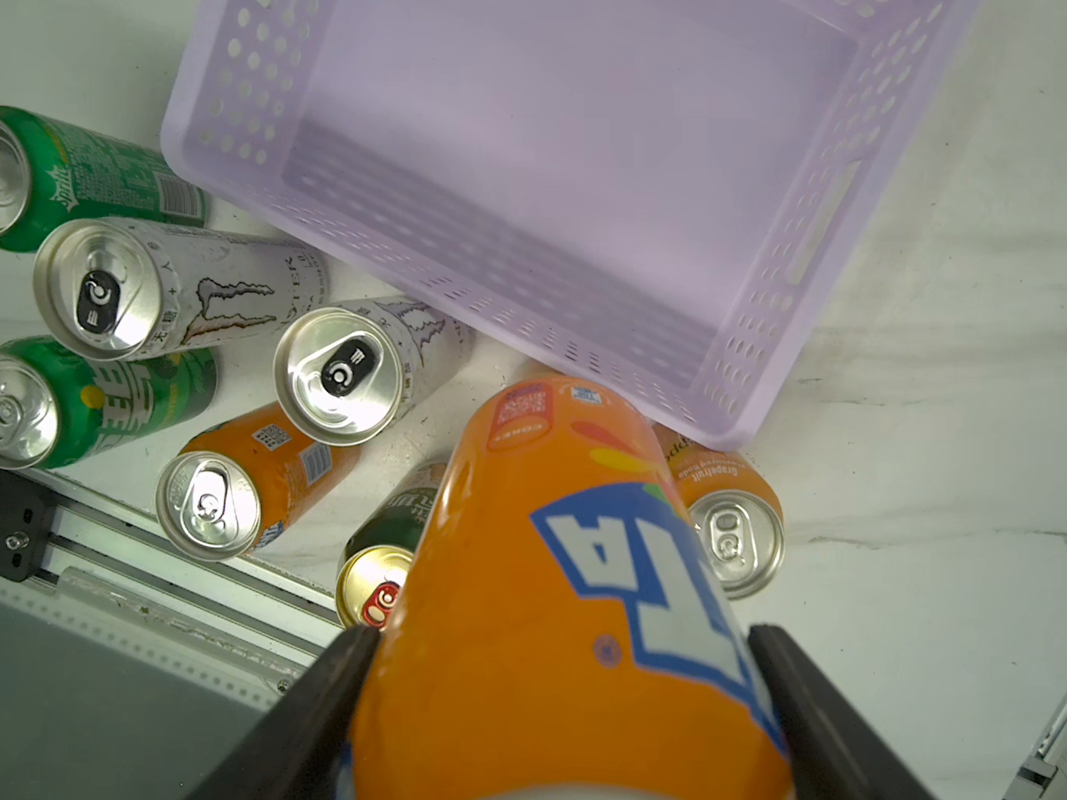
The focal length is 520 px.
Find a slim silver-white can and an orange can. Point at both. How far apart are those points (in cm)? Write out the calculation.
Slim silver-white can: pixel (144, 289), depth ≈ 21.6 cm
Orange can: pixel (252, 472), depth ≈ 25.7 cm
Gap across the image ≈ 8.2 cm
Depth gap = 25.7 - 21.6 = 4.1 cm
Total distance = √(gap across the image² + depth gap²) = √(8.2² + 4.1²) = 9.2 cm
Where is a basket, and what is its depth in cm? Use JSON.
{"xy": [581, 110], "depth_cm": 33.4}
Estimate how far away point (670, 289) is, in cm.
34.7
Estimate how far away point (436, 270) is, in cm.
34.3
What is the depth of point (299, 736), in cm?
7.0
